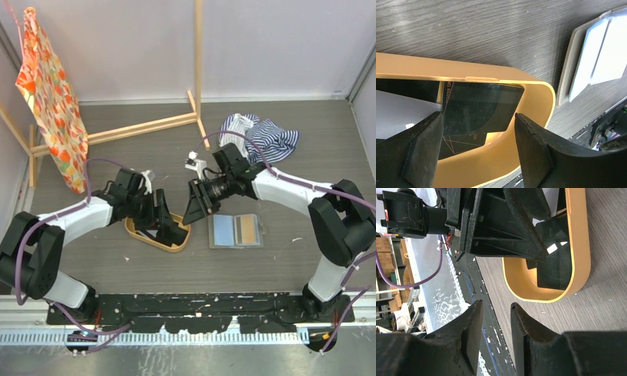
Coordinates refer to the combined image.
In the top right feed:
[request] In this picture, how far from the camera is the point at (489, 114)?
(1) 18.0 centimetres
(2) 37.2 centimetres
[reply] (1)
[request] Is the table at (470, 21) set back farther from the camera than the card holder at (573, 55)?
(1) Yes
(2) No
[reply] (2)
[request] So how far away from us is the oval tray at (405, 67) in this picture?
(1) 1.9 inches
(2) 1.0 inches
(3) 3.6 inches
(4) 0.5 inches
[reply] (3)
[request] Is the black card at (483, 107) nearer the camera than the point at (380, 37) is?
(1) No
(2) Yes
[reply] (1)
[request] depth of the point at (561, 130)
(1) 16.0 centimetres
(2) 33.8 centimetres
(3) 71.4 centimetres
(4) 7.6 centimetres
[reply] (2)
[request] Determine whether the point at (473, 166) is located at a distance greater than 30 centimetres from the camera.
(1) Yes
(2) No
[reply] (2)
